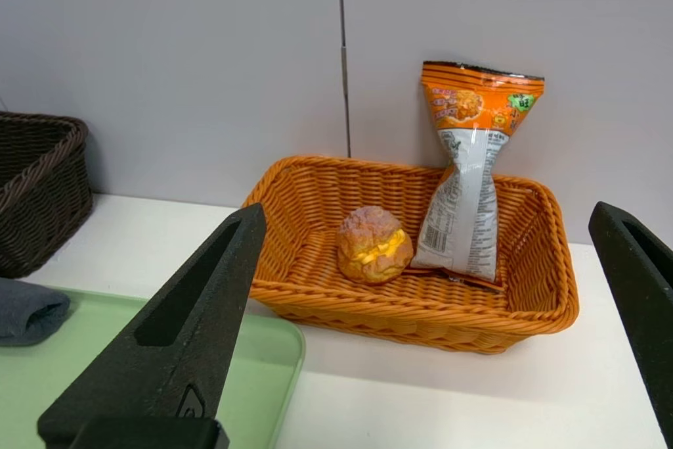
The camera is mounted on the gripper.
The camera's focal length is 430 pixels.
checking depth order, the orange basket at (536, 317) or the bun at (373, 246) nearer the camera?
orange basket
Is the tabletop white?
Yes, the tabletop is white.
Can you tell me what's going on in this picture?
Two dark gripper fingers frame a white table with an orange-brown woven basket holding a bun and a snack packet, beside a green tray with a grey cloth and a dark brown basket.
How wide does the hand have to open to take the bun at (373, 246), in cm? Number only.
7.5
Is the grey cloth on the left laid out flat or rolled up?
The grey cloth looks rolled or folded up.
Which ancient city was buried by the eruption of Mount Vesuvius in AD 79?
Pompeii was buried by that eruption, along with nearby towns such as Herculaneum.
